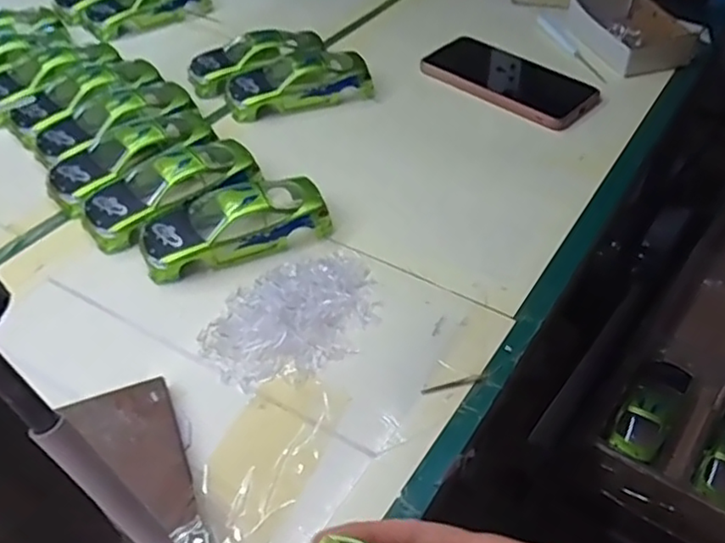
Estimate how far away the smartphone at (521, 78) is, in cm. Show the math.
Edge pixels: (435, 50), (587, 112)
True size parallel to the image plane: about 15.9 cm
Apparent size = sqrt((587 - 435)^2 + (112 - 50)^2) = 164 px
Focal length: about 640 px
Distance from the camera = focal length * true size / apparent size = 640 * 15.9 / 164 = 62.0 cm
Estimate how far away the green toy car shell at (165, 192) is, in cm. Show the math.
Edge pixels: (89, 233), (242, 144)
True size parallel to the image plane: about 13.1 cm
Apparent size = sqrt((242 - 89)^2 + (233 - 144)^2) = 177 px
Distance from the camera = focal length * true size / apparent size = 640 * 13.1 / 177 = 47.4 cm
